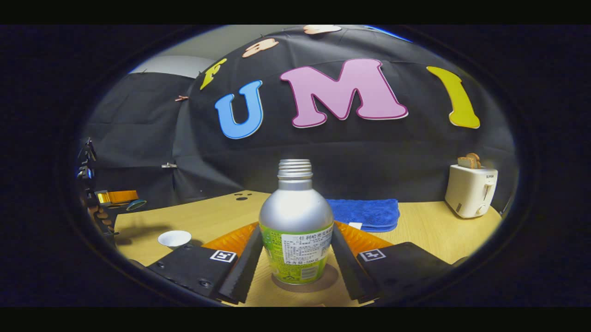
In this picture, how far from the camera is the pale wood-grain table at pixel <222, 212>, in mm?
451 mm
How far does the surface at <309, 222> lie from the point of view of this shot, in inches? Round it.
4 in
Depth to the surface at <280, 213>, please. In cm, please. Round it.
10 cm
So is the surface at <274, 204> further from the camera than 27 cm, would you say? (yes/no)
no
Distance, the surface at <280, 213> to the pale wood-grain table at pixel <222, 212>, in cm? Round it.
45 cm
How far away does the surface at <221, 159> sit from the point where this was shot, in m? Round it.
0.64 m
